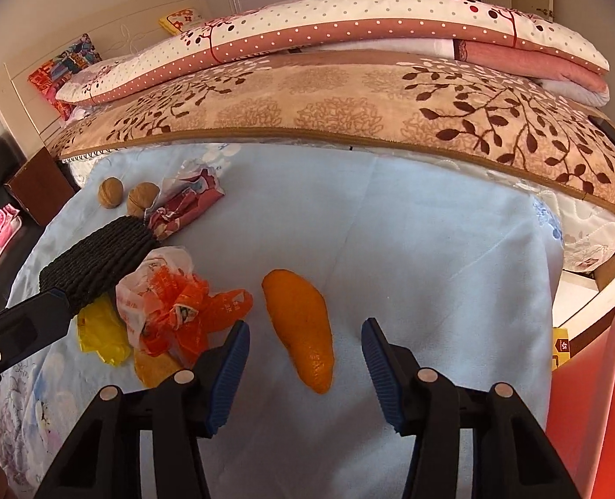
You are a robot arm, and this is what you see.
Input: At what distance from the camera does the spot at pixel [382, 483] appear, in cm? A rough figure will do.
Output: 8 centimeters.
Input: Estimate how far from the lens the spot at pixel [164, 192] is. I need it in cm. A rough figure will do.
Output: 18 centimeters.
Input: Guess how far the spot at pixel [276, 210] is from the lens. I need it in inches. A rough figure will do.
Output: 7 inches.
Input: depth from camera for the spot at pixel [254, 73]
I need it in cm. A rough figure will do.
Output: 39 centimeters.
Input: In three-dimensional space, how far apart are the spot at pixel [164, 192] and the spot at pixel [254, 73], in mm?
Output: 339 millimeters.
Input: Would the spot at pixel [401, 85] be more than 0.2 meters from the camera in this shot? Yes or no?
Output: Yes.
